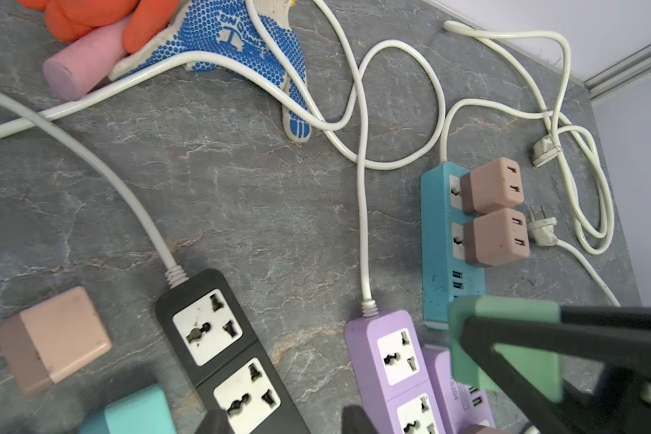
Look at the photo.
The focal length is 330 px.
Compared to the black strip @ 241,393, does the teal strip @ 438,257 lie to the left or the right in this wrist-camera image? Right.
If the blue-dotted glove @ 236,35 marks the destination, how far should the teal strip @ 438,257 travel left/right, up/down and forward/back as the camera sees it? Left: 19.2 centimetres, then up: 18.3 centimetres, then back: 3.4 centimetres.
Name the horizontal direction in the image that the loose pink plug should be moved to align with the gripper. Right.
Is the blue-dotted glove closer to the camera than the loose pink plug? Answer closer if so, farther if not. Farther.
Should a helper move the pink cylinder left or right, as seen here, to put it in line with the gripper? Right.
would the teal strip @ 438,257 travel farther from the camera or closer to it on its way to the black strip @ 241,393? Closer.
Would you say the pink cylinder is closer to the viewer than the teal strip @ 438,257, or farther from the viewer? Closer.
To put the teal strip @ 438,257 at the black strip @ 241,393, which way in the frame must it move? Answer with up or down. Down.
